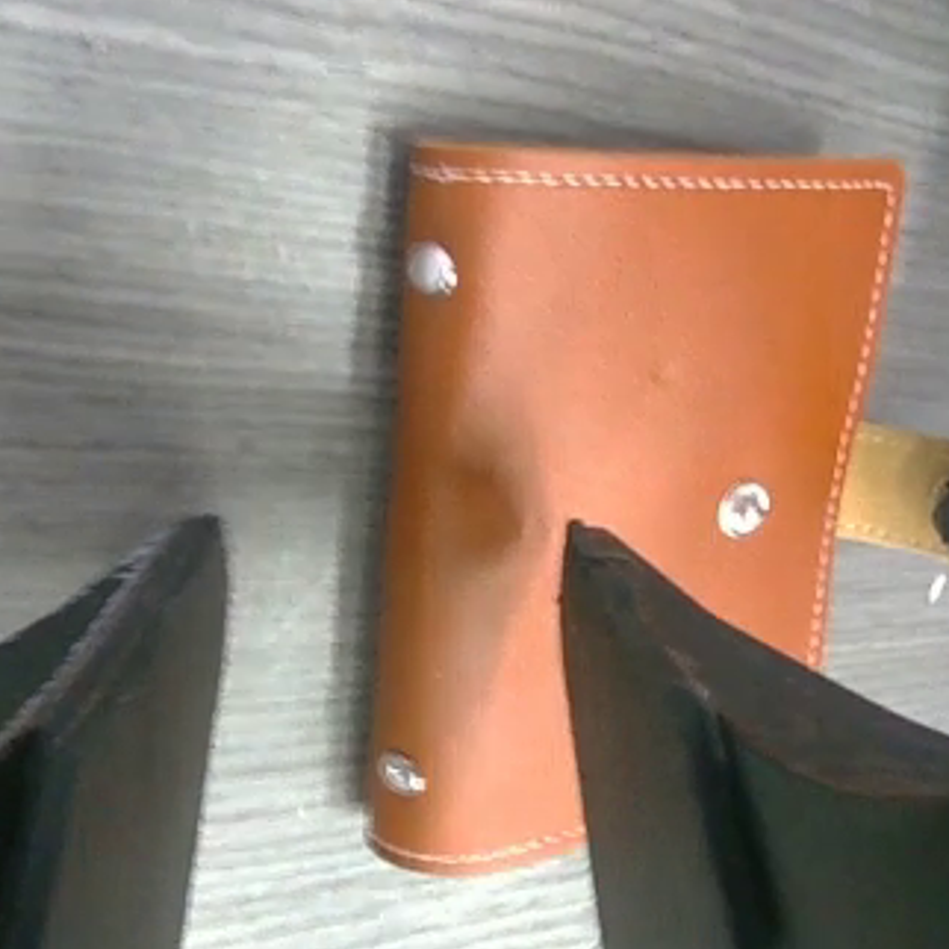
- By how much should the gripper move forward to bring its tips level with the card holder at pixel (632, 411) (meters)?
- 0.023 meters
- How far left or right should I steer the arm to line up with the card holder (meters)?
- 0.034 meters right
